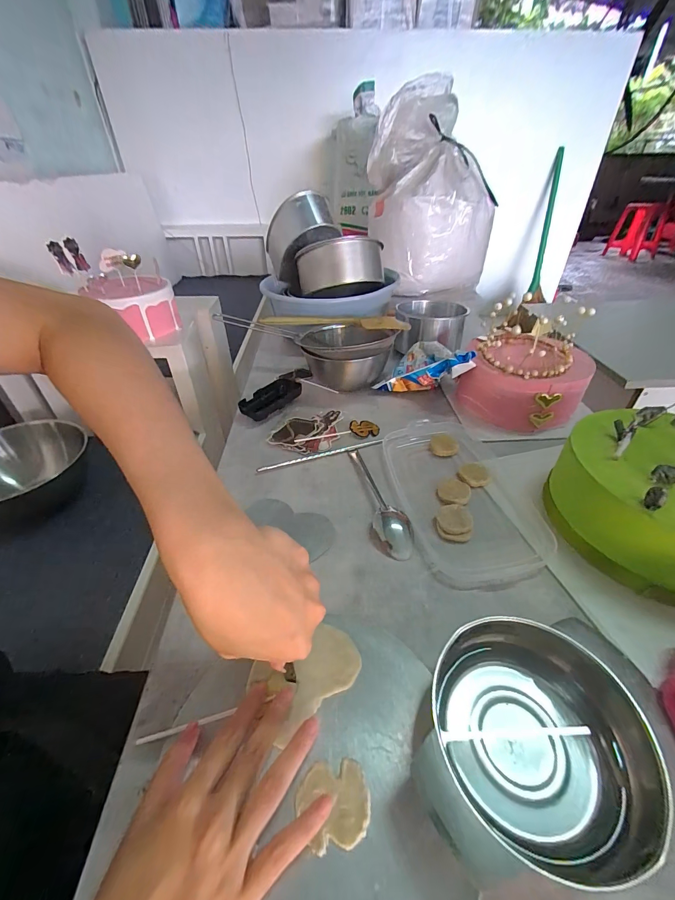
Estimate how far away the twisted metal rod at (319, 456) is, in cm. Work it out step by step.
Edge pixels: (256, 471), (382, 441)
True size ≈ 17.7 cm
Size in pixels = √((382 - 256)² + (471 - 441)²) = 130 px
Focal length ≈ 350 px
Distance from the camera = focal length · true size / size in pixels = 350 · 17.7 / 130 = 47.7 cm
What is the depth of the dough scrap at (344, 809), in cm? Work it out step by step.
Edge pixels: (321, 761), (321, 857)
True size ≈ 6.0 cm
Size in pixels = 857 - 761 = 96 px
Distance from the camera = focal length · true size / size in pixels = 350 · 6.0 / 96 = 21.9 cm
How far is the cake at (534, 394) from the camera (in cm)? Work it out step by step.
Edge pixels: (456, 383), (590, 383)
True size ≈ 19.9 cm
Size in pixels = 590 - 456 = 134 px
Distance from the camera = focal length · true size / size in pixels = 350 · 19.9 / 134 = 52.0 cm
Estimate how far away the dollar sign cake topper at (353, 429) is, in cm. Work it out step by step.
Edge pixels: (295, 437), (379, 432)
True size ≈ 12.2 cm
Size in pixels = √((379 - 295)² + (437 - 432)²) = 84 px
Distance from the camera = focal length · true size / size in pixels = 350 · 12.2 / 84 = 50.8 cm
